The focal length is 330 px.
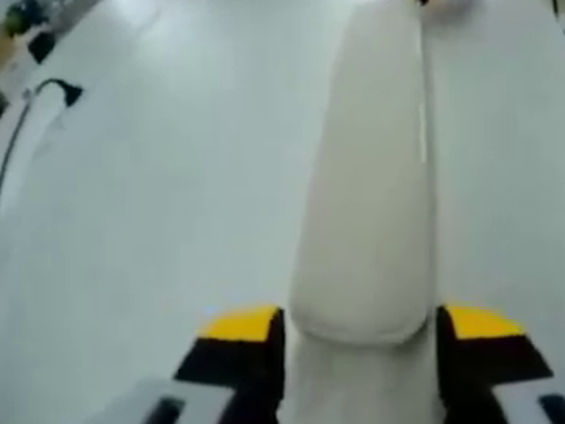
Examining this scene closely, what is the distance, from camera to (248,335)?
102mm

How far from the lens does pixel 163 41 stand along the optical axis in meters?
0.373

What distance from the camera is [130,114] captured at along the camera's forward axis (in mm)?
298

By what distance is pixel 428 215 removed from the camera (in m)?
0.146

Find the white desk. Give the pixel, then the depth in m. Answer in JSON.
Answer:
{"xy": [151, 201], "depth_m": 0.224}

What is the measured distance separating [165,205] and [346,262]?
13.2cm

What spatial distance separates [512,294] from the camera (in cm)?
11.6

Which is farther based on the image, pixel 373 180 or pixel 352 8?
pixel 352 8

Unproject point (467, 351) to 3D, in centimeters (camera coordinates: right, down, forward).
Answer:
(4.9, 4.2, 7.7)

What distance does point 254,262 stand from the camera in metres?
0.172

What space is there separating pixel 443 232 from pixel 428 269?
22 millimetres

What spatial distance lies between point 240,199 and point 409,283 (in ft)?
0.353

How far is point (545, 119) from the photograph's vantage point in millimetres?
146

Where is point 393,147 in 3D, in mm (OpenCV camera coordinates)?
(60, -35, 168)

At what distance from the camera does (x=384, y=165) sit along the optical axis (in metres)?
0.165

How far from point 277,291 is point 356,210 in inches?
2.21

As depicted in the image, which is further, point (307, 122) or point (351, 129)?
point (307, 122)

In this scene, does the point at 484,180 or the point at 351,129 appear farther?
the point at 351,129
